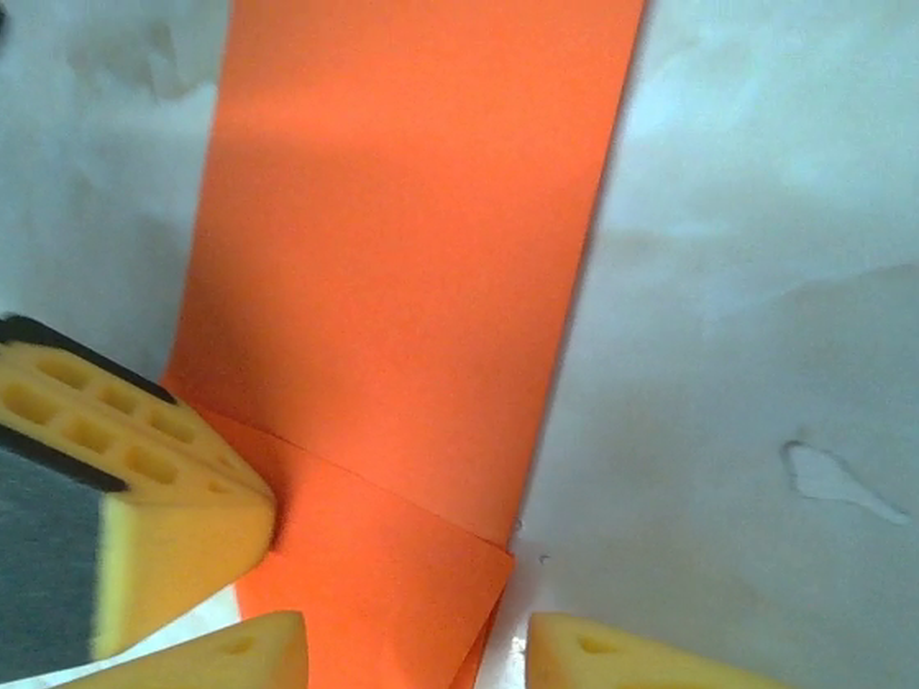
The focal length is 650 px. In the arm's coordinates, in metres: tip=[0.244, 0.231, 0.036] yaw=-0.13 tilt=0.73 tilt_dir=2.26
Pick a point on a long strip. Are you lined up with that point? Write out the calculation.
Long strip: at (414, 230)
Where the gripper would land if lowered vertically: (496, 600)
Gap right in the picture ~ -0.016 m
Gap up in the picture ~ 0.069 m
Picture right, in the arm's axes = (cos(yaw), sin(yaw)) = (cos(-0.13), sin(-0.13)) = (0.992, -0.130)
Picture up, in the arm's axes = (-sin(yaw), cos(yaw)) = (0.130, 0.992)
Move = gap right * picture right + gap up * picture up = -0.016 * (0.992, -0.130) + 0.069 * (0.130, 0.992) = (-0.007, 0.071) m
New position = tip + move = (0.244, 0.231) + (-0.007, 0.071) = (0.237, 0.302) m
Distance to move = sqrt((-0.007)**2 + 0.071**2) = 0.071 m
Lined up (within 0.02 m)? 0.071 >= 0.02, so no
